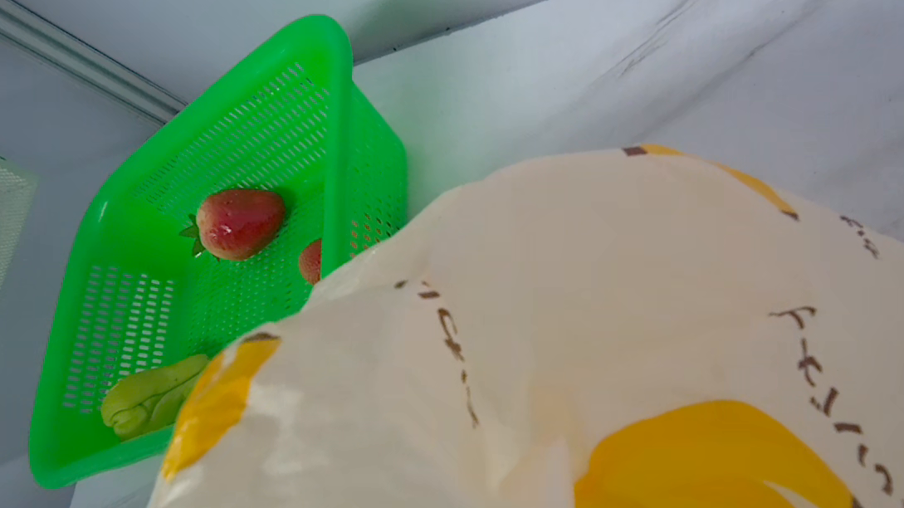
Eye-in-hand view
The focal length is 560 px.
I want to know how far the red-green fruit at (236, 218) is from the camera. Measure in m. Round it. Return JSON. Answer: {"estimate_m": 0.48}
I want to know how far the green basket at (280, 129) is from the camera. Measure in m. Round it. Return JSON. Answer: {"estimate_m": 0.45}
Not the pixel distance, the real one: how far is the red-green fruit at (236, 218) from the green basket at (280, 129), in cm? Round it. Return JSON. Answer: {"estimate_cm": 9}
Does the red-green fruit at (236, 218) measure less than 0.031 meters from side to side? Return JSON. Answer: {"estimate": false}
